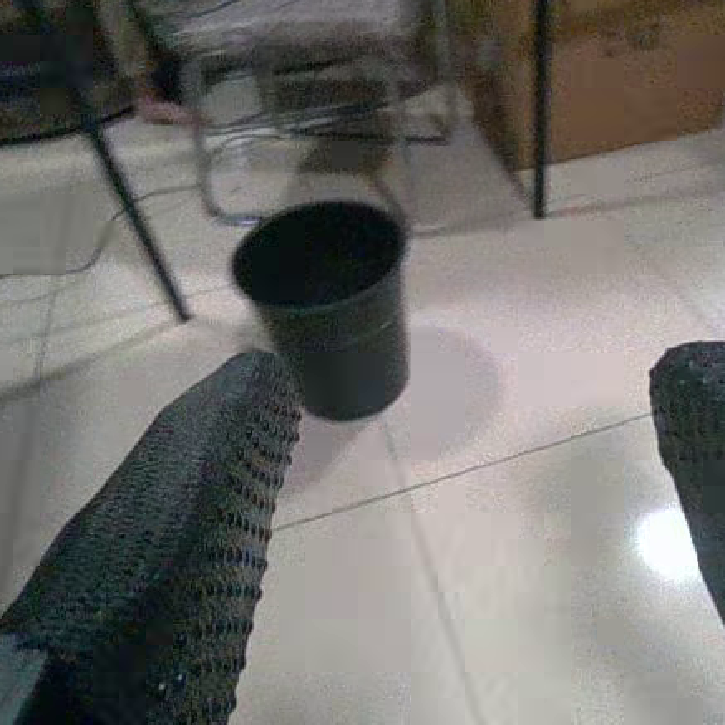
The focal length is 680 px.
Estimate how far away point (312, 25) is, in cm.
109.1
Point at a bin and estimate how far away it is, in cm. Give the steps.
Pixel: (324, 307)
Edge pixels: (257, 312), (405, 308)
Apparent size = sqrt((405 - 257)**2 + (312 - 308)**2) = 148 px
Physical size ~ 19.8 cm
Distance from the camera = focal length * physical size / apparent size = 680 * 19.8 / 148 = 91.0 cm
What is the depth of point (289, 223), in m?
1.003
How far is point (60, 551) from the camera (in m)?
0.063
